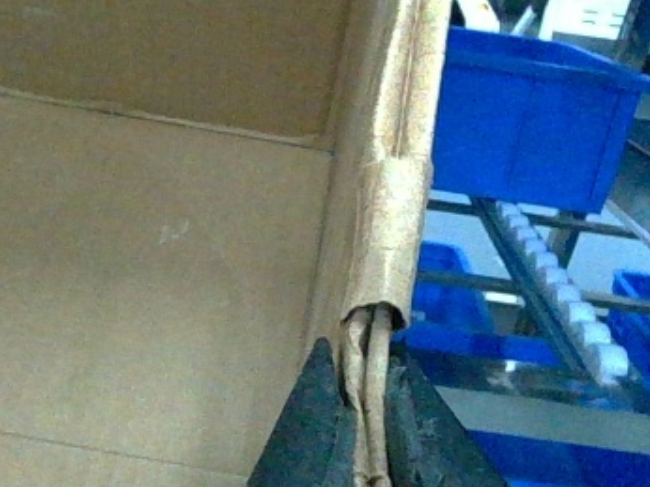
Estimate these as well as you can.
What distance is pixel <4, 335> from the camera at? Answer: roughly 274 millimetres
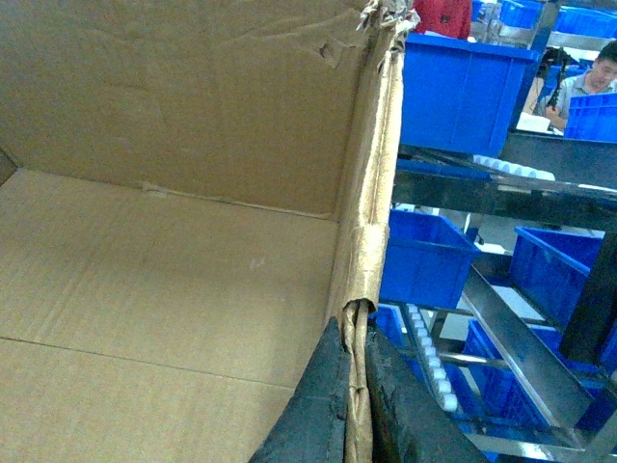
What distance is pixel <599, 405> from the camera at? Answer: roughly 608 millimetres
